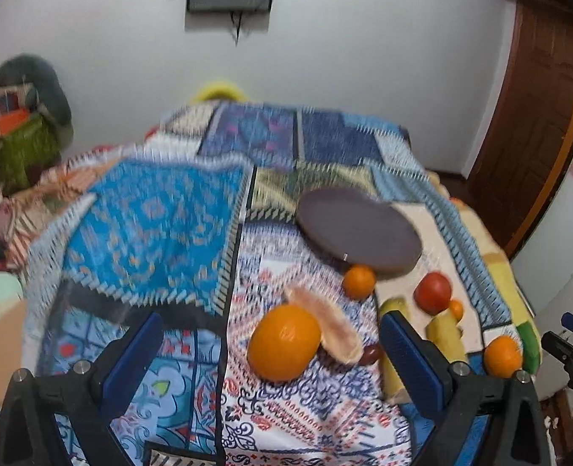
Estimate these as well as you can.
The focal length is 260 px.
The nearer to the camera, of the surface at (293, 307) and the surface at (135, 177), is the surface at (293, 307).
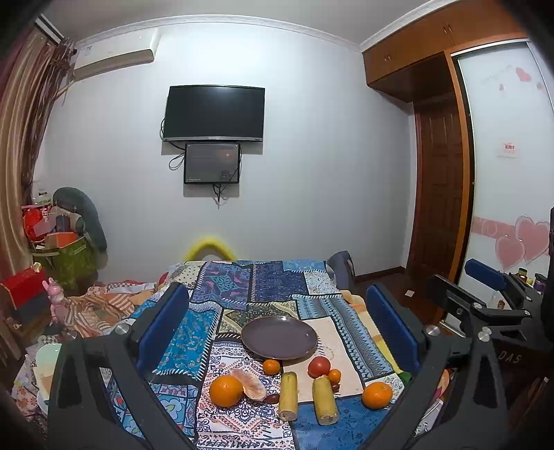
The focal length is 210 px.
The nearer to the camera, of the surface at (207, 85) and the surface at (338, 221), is the surface at (207, 85).
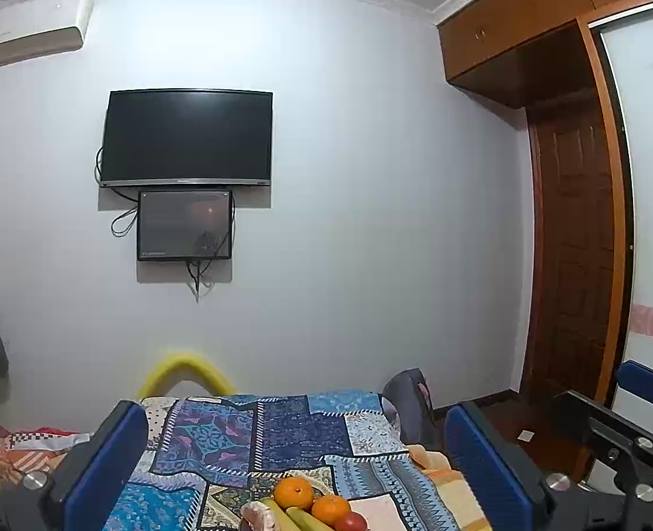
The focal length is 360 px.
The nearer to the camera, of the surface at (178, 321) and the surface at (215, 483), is the surface at (215, 483).
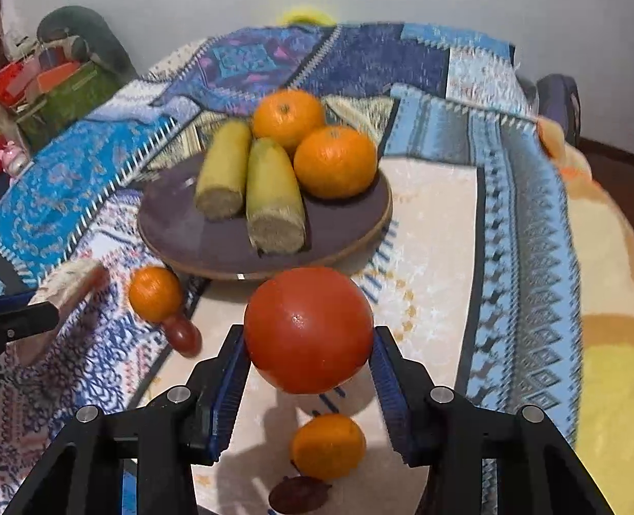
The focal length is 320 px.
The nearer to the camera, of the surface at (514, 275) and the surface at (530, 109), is the surface at (514, 275).
